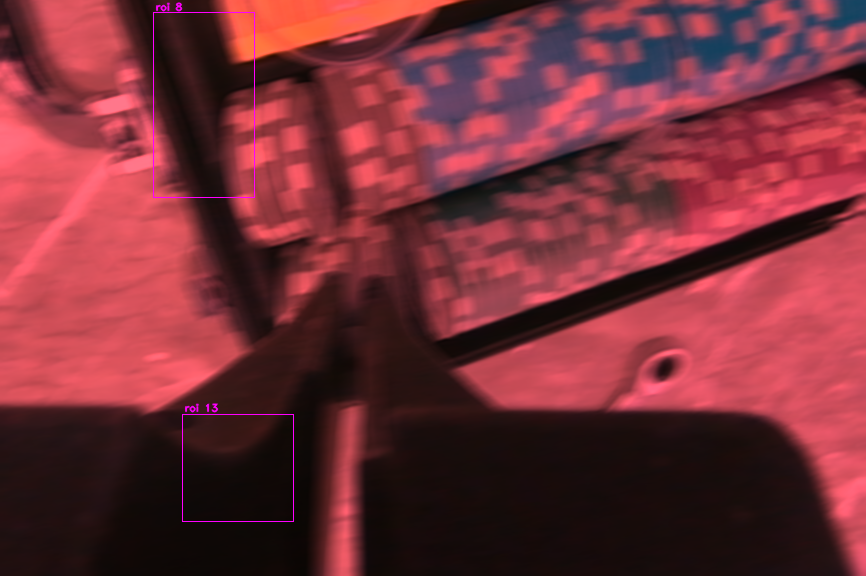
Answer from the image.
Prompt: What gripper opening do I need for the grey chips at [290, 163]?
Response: 25 mm

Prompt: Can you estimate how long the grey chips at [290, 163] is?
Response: 38 mm

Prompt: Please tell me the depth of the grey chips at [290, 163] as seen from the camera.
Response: 160 mm

